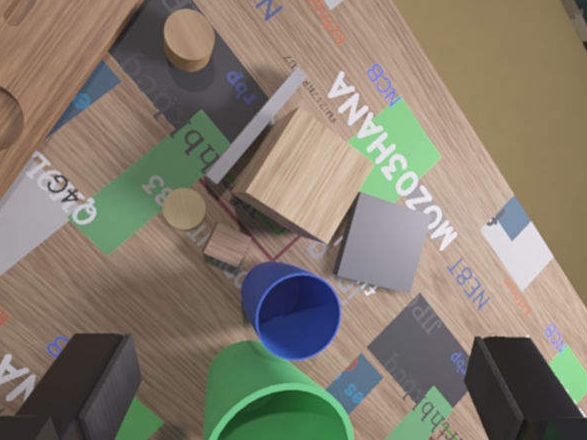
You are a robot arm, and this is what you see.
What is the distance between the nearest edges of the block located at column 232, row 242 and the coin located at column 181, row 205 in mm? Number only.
8
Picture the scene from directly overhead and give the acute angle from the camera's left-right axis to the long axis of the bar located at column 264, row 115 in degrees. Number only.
50
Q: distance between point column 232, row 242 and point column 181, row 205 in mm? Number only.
39
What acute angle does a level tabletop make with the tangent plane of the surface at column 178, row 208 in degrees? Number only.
0
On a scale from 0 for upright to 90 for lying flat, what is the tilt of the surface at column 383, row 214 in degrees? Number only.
90
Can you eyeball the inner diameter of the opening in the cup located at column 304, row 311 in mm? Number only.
45
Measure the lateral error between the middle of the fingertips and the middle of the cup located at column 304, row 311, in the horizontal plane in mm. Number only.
41
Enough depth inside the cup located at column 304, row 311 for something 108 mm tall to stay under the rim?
no
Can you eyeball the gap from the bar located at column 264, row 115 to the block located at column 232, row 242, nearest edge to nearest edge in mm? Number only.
23
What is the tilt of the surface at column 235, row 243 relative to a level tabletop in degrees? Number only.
0
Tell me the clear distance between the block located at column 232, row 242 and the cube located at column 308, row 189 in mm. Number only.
18
